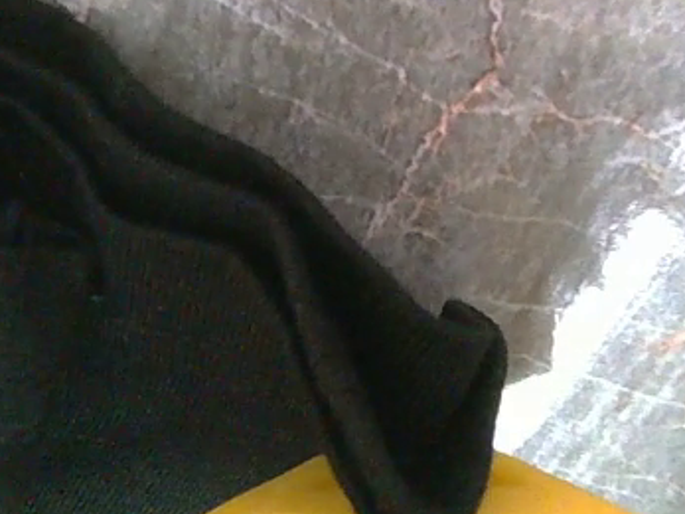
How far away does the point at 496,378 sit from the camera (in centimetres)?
9.4

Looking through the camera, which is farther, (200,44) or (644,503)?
(644,503)

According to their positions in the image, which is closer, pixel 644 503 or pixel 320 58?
pixel 320 58

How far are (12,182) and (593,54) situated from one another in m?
0.07

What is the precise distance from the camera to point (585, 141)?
0.09 m

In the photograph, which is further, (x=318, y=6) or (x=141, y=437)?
(x=141, y=437)

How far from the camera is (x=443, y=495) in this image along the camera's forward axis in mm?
78

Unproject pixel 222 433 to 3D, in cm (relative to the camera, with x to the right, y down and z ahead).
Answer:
(-1.5, 2.2, 10.2)

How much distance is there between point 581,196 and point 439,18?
2.7cm

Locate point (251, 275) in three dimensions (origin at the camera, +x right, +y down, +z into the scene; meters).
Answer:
(-0.010, 0.002, 0.091)

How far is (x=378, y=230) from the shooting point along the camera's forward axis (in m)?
0.09

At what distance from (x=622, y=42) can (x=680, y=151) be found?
0.59 inches

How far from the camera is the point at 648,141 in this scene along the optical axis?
85mm

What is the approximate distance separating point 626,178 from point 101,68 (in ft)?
0.20

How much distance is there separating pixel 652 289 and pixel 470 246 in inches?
0.93

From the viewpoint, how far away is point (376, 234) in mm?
93

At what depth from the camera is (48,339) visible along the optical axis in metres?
0.10

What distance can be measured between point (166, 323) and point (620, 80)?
6.0 centimetres

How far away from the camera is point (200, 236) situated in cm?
9.1

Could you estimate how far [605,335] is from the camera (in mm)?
97

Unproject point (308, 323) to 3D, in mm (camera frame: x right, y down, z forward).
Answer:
(-4, 7, 90)
